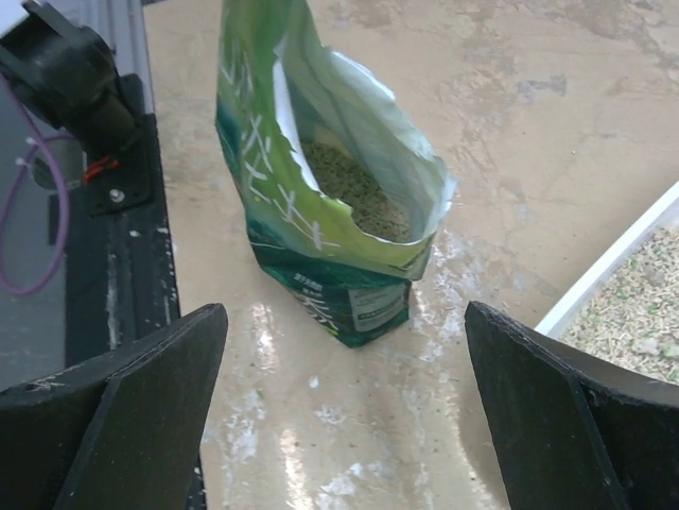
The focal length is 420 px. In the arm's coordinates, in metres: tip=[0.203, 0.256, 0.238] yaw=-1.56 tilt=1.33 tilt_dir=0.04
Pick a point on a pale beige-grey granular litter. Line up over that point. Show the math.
Pale beige-grey granular litter: at (626, 326)
Where the gripper would land: (372, 398)
Error right in the image ≈ 0.211 m
Error up in the image ≈ 0.053 m
Image right, in the arm's axes = (cos(yaw), sin(yaw)) = (cos(-1.56), sin(-1.56)) = (0.011, -1.000)
Image up, in the arm's axes = (-sin(yaw), cos(yaw)) = (1.000, 0.011)
Move = error right * image right + error up * image up = 0.211 * (0.011, -1.000) + 0.053 * (1.000, 0.011) = (0.055, -0.210) m
Goal = tip + move = (0.203, 0.256) + (0.055, -0.210) = (0.258, 0.046) m
Distance to move = sqrt(0.055^2 + (-0.210)^2) = 0.217 m
Already lined up (within 0.02 m)? 0.217 >= 0.02, so no
